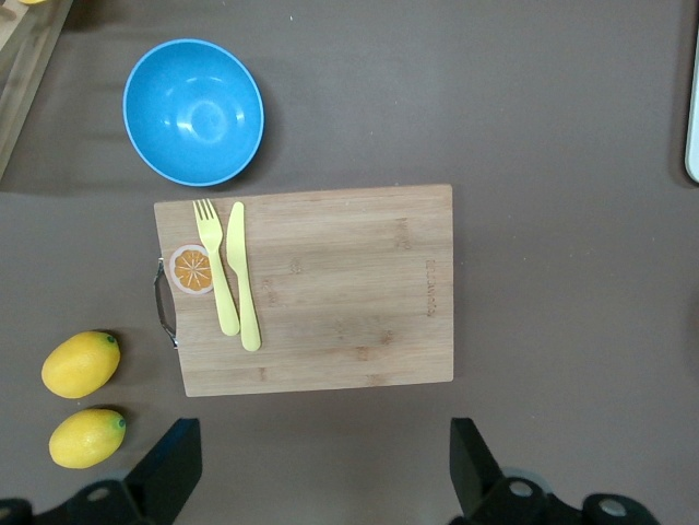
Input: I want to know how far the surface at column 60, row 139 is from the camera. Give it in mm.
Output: 458mm
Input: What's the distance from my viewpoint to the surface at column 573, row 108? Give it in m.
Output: 0.460m
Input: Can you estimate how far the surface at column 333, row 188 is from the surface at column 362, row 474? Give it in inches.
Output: 14.7in
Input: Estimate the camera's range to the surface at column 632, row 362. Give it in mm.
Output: 529mm
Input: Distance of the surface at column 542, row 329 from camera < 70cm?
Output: yes
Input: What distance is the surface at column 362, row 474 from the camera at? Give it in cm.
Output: 55.9cm
